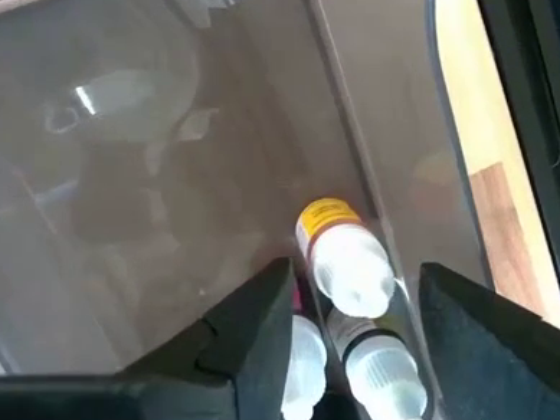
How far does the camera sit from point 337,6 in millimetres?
124

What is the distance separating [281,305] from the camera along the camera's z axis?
8.7cm

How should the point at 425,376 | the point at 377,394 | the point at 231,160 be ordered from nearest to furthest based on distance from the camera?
the point at 377,394 < the point at 231,160 < the point at 425,376

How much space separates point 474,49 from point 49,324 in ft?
0.49

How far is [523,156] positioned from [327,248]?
0.08 meters

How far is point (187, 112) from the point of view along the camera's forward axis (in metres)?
0.13

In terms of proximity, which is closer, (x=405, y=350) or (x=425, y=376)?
(x=405, y=350)

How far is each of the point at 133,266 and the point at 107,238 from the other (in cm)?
1.1

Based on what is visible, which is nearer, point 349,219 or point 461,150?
point 349,219

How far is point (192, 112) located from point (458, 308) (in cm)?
8.6

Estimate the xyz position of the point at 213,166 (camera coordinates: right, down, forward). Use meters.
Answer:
(-0.018, -0.012, 0.134)

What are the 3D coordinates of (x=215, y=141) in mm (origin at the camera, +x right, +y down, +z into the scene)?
(-18, -19, 132)

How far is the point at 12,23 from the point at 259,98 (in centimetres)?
6.4

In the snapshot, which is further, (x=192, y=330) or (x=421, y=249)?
(x=421, y=249)

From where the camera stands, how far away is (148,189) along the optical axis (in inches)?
5.28

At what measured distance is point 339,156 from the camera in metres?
0.14

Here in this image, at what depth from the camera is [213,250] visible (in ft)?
0.46

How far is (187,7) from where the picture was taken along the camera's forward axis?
0.397ft

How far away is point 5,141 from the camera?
0.13 meters

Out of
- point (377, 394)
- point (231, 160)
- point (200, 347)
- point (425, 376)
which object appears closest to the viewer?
point (200, 347)

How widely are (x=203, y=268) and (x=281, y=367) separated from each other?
5.9cm

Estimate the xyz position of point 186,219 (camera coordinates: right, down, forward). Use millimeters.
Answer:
(-27, 3, 138)

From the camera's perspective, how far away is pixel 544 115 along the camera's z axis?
5.43 inches
